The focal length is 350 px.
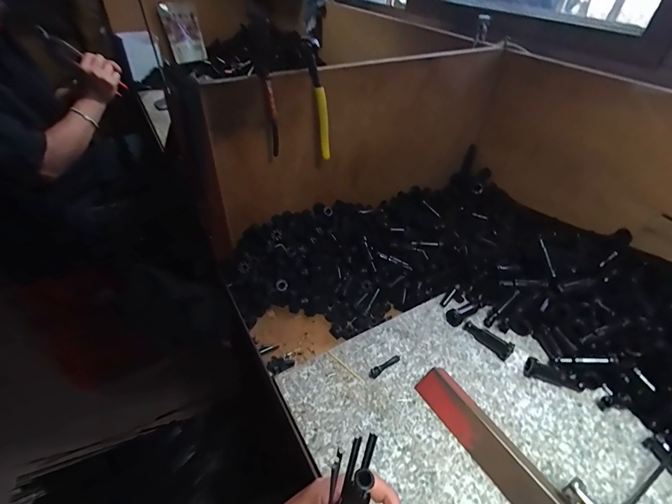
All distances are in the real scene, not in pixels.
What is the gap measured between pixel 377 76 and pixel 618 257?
18.37 inches

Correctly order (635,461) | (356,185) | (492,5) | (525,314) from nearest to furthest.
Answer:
(635,461) → (525,314) → (356,185) → (492,5)

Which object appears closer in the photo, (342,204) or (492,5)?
(342,204)

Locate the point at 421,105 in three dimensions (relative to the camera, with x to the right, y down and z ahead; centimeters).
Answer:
(15.9, -27.1, 65.2)

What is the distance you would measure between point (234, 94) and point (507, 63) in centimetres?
50.8

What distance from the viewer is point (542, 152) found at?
681 mm

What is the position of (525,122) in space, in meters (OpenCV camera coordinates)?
(0.372, -0.254, 0.693)

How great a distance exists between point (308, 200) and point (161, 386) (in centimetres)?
102.1

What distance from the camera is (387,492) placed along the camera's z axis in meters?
0.277

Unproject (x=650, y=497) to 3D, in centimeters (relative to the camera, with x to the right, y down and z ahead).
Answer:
(32.1, 25.1, 36.0)

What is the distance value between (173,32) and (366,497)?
199.0 centimetres

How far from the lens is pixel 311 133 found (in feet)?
1.794

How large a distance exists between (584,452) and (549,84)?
1.860 feet

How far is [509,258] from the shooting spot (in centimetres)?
56.2

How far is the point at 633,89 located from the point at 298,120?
1.617 feet

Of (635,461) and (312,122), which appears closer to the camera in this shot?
(635,461)

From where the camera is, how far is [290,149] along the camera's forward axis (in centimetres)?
53.7

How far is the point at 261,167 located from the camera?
21.11 inches

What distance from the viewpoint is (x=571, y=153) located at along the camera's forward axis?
24.74 inches

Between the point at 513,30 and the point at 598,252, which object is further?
the point at 513,30

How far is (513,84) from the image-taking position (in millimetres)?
669

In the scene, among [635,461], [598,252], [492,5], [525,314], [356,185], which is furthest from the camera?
[492,5]

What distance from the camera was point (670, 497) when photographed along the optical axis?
0.362 meters
